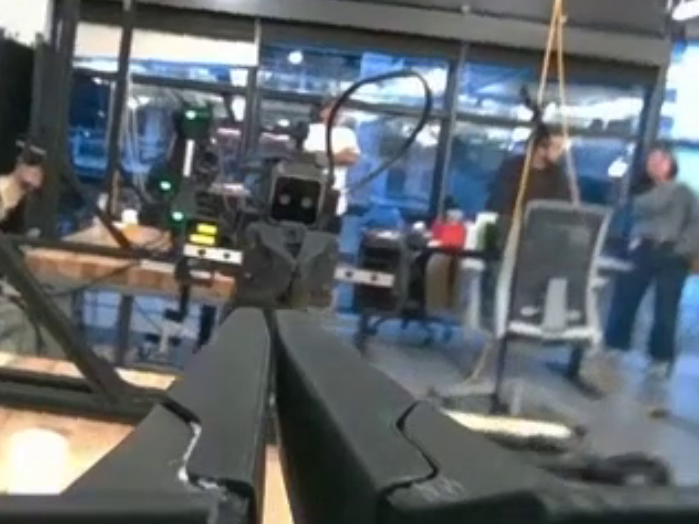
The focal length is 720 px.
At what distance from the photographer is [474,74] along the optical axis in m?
4.727

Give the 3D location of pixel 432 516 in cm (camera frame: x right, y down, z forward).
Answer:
(0.6, 2.0, 6.0)

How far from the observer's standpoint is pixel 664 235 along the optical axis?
4.629 m

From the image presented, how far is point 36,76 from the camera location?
3.393 m

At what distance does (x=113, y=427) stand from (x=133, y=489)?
0.720 metres

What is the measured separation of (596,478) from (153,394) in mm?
464

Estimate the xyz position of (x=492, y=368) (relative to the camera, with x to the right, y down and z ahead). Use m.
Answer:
(0.767, 0.585, 4.267)

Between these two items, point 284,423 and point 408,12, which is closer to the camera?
point 284,423

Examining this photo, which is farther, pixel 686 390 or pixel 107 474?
pixel 686 390

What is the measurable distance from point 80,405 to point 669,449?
3.636 metres

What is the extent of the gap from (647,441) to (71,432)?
370.1 cm

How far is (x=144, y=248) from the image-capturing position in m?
2.043

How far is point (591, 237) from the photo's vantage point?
372.4 cm

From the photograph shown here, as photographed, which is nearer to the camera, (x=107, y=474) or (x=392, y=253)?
(x=107, y=474)

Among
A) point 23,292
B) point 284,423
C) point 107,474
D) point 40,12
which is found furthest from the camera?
point 40,12

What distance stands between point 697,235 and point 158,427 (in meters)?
5.039

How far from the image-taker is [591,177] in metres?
4.889

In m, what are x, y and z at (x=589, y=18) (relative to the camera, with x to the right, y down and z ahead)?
(1.471, -1.529, 4.768)

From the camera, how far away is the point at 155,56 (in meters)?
4.491

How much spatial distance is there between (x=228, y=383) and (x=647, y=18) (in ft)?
17.375

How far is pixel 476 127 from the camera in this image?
475.1cm

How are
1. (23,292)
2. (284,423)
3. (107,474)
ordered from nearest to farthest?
(107,474), (284,423), (23,292)

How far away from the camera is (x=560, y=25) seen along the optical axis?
474.4 cm
